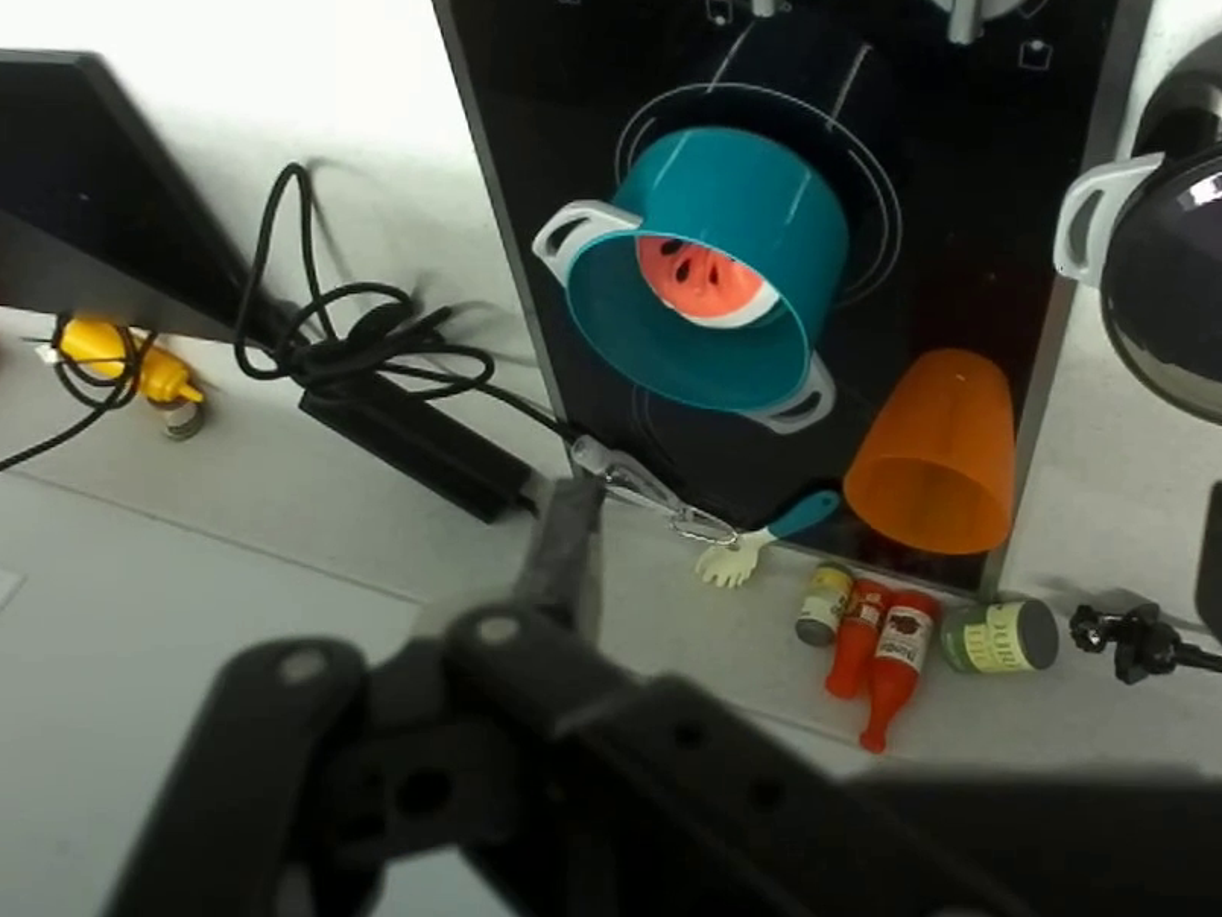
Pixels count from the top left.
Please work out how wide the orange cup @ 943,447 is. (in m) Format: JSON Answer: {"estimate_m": 0.075}
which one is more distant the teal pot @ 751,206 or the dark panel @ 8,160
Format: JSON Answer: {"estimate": "dark panel"}
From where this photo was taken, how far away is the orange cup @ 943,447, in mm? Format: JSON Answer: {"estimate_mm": 503}
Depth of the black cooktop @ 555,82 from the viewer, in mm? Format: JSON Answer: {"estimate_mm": 522}
